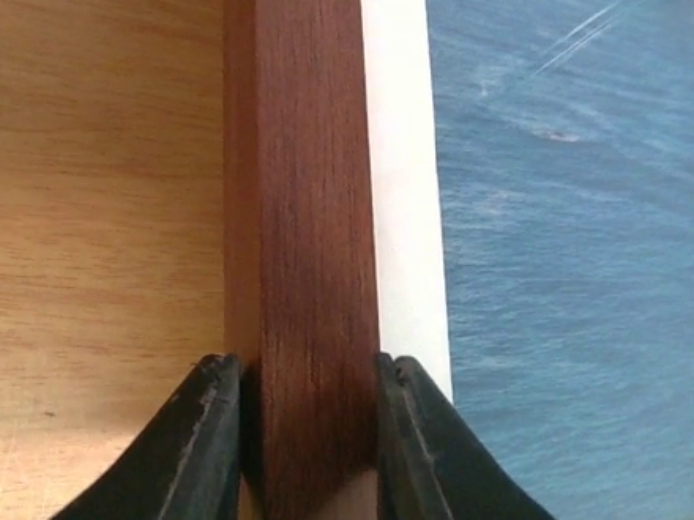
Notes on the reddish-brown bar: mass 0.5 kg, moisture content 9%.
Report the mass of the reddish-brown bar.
The mass of the reddish-brown bar is 0.5 kg.
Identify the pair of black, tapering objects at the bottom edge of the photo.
They are the fingers of the gripper.
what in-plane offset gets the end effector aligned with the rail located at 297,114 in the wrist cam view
Left: 0.2 centimetres, up: 4.0 centimetres.
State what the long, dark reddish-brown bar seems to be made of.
The bar seems to be made of wood.
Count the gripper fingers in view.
Two gripper fingers
